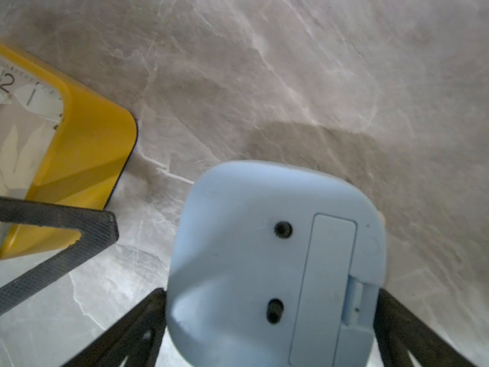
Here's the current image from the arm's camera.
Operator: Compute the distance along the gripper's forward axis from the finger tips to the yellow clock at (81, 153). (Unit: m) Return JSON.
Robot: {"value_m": 0.044}
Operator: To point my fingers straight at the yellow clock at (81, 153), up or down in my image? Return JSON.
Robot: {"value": "up"}
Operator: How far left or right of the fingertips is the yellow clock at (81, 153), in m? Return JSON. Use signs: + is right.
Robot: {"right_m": -0.104}
